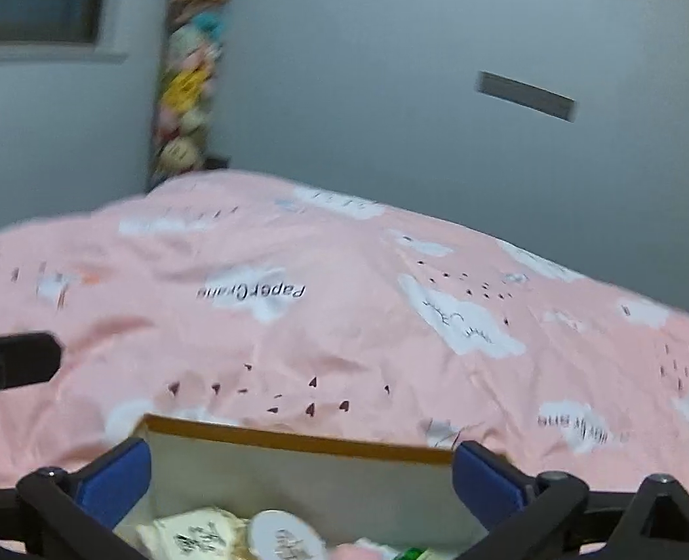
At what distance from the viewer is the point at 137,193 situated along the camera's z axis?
2230 mm

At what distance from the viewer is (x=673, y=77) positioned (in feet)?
5.439

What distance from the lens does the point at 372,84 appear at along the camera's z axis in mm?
2046

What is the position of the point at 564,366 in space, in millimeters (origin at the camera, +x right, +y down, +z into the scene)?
(370, 137, 752)

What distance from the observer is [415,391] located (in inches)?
23.30

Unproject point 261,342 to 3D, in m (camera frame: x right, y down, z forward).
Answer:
(-0.111, 0.083, 0.642)

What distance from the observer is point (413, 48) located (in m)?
1.950

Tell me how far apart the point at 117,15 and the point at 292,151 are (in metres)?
1.023

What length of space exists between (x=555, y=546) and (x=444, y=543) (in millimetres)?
369

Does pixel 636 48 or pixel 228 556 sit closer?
pixel 228 556

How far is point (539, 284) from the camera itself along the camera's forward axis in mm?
1094

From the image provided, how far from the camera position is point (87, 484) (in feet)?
0.279

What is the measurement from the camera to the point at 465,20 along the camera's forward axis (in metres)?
1.853

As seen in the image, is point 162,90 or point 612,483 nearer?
point 612,483

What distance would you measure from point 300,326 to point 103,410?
0.996ft

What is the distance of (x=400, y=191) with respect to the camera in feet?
7.127

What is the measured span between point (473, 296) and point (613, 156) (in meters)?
1.477

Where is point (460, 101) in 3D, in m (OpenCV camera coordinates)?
(0.506, -0.773, 1.982)

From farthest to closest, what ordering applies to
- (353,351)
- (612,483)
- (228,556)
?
(353,351) → (612,483) → (228,556)

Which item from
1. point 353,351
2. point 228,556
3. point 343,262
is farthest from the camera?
point 343,262

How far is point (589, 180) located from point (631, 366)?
1.373 m

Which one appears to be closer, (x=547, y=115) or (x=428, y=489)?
(x=428, y=489)

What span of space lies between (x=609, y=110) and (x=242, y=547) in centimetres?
214.7
